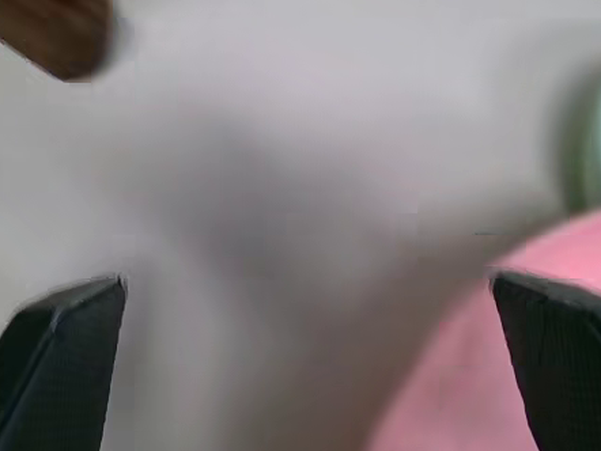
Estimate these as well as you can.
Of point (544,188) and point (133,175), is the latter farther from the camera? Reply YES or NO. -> NO
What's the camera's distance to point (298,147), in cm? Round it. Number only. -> 18
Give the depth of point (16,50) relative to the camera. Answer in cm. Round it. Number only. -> 16
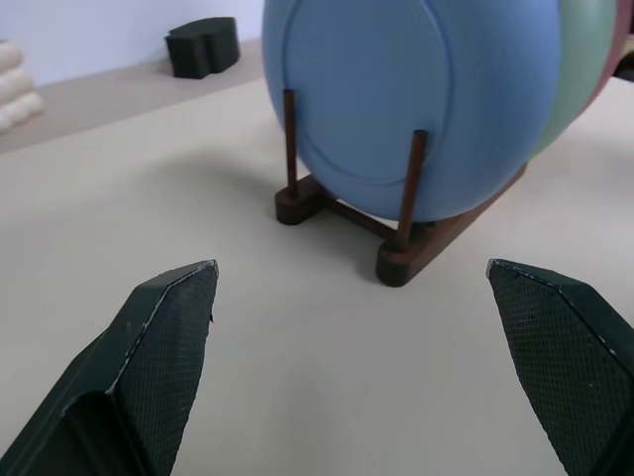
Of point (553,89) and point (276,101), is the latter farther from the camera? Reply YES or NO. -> YES
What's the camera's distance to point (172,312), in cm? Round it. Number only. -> 7
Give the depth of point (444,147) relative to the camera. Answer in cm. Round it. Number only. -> 20
